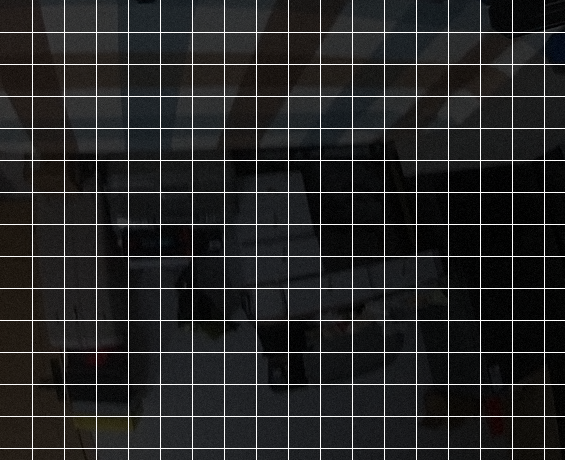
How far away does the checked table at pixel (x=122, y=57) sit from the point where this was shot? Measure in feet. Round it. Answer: The checked table at pixel (x=122, y=57) has a depth from the camera of 1 foot.
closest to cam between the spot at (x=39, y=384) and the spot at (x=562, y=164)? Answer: Of the spot at (x=39, y=384) and the spot at (x=562, y=164), nearest the camera position is the spot at (x=39, y=384).
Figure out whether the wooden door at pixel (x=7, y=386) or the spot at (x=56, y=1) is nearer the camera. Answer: Of the spot at (x=56, y=1) and the wooden door at pixel (x=7, y=386), the lower depth value goes to the spot at (x=56, y=1).
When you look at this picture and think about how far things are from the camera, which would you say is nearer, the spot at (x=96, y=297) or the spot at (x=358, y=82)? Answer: Of the spot at (x=96, y=297) and the spot at (x=358, y=82), the lower depth value goes to the spot at (x=358, y=82).
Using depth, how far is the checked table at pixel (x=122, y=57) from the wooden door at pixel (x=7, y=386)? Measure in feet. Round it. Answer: From the checked table at pixel (x=122, y=57) to the wooden door at pixel (x=7, y=386) it is 7 feet.
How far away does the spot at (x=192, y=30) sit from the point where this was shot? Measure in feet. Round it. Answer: The spot at (x=192, y=30) sits 1 foot from the camera.
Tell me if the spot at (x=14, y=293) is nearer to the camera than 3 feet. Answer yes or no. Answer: No
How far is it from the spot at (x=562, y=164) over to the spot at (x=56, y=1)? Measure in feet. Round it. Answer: The spot at (x=562, y=164) and the spot at (x=56, y=1) sit about 10 feet from each other.
